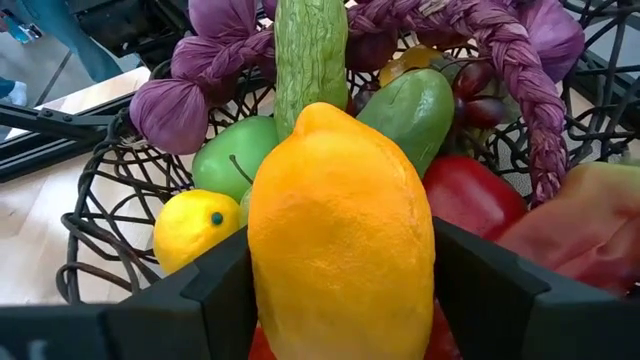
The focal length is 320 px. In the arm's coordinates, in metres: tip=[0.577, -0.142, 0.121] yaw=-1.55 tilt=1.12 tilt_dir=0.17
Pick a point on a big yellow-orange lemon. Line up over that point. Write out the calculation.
Big yellow-orange lemon: at (340, 240)
Where the gripper would land: (351, 236)
Gap right in the image ≈ 0.003 m
Gap up in the image ≈ -0.019 m
Image right, in the arm's axes = (cos(yaw), sin(yaw)) = (cos(-1.55), sin(-1.55)) = (0.021, -1.000)
Image up, in the arm's axes = (-sin(yaw), cos(yaw)) = (1.000, 0.021)
Move = gap right * image right + gap up * image up = 0.003 * (0.021, -1.000) + (-0.019) * (1.000, 0.021) = (-0.019, -0.003) m
New position = tip + move = (0.577, -0.142) + (-0.019, -0.003) = (0.558, -0.145) m
Distance to move = sqrt((-0.019)^2 + (-0.003)^2) = 0.019 m
Lined up already (within 0.02 m)? 0.019 < 0.02, so yes
